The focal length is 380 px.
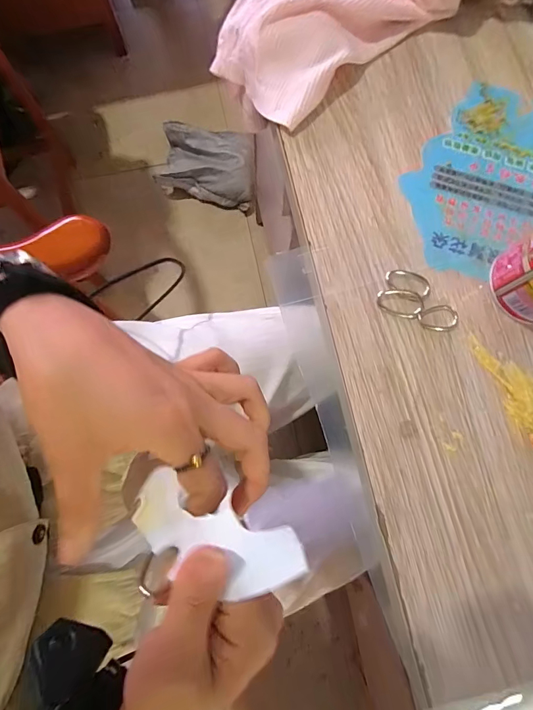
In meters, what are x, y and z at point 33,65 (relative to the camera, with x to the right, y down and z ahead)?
(-0.668, -0.832, 1.104)

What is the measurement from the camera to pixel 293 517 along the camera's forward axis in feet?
1.386

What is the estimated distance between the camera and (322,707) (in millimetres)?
790

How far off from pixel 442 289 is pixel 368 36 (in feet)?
0.762

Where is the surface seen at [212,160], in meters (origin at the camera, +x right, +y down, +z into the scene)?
(-0.144, -0.523, 1.035)

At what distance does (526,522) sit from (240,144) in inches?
41.56

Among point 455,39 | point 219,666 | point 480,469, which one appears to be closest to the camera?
point 219,666

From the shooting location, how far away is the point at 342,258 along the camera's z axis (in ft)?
0.946

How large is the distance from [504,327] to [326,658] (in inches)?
33.87

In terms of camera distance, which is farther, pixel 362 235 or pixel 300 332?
pixel 300 332

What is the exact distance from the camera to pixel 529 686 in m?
0.230

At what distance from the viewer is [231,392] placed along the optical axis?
214mm

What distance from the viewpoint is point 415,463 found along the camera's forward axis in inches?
10.37

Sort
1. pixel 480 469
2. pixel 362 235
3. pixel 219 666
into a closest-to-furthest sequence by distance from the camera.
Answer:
pixel 219 666 < pixel 480 469 < pixel 362 235

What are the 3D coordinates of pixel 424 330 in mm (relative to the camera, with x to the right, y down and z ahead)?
(115, -18, 280)

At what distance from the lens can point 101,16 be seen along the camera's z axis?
1.050 metres

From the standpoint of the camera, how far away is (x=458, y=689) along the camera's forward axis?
0.235 m

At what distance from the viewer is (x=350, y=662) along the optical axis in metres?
0.804

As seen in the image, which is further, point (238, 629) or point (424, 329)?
point (424, 329)

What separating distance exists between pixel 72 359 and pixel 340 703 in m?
0.967

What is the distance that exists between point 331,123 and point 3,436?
33.8 centimetres

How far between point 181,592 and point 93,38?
1425mm

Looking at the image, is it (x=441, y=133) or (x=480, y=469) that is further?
(x=441, y=133)
